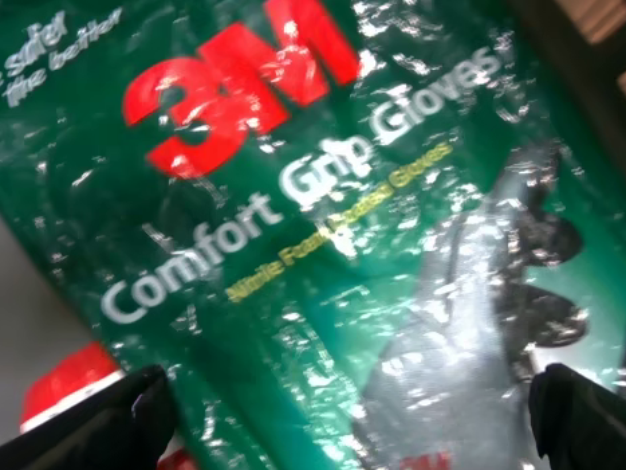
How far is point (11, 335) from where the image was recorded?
14.4 centimetres

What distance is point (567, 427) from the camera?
8.2 centimetres

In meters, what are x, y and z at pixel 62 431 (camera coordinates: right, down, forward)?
(-0.038, 0.030, 0.070)

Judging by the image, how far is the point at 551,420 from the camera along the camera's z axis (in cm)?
8.9

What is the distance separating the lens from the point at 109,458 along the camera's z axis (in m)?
0.08

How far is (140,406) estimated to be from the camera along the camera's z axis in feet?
0.29

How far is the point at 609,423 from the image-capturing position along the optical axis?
6.7 cm

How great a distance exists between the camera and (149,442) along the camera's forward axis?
0.09 meters

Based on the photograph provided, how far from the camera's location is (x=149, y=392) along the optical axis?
3.60 inches

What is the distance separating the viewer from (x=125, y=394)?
0.08 metres

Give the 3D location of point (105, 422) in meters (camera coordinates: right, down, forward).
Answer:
(-0.035, 0.032, 0.077)
